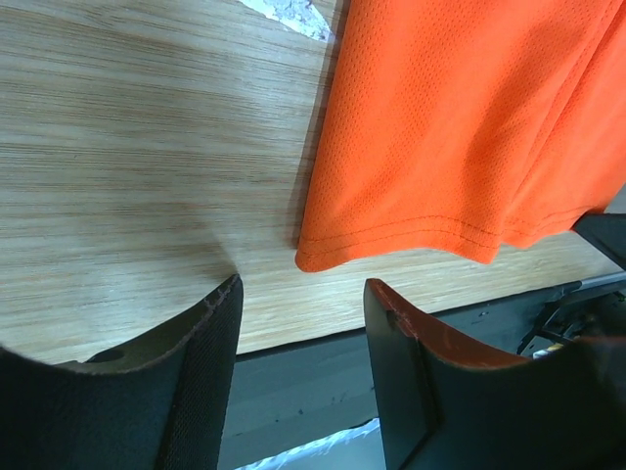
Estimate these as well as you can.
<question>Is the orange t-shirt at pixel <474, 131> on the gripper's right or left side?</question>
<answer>Right, as far as I can tell.</answer>
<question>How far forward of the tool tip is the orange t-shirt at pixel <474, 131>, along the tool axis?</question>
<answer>4.8 centimeters forward.</answer>
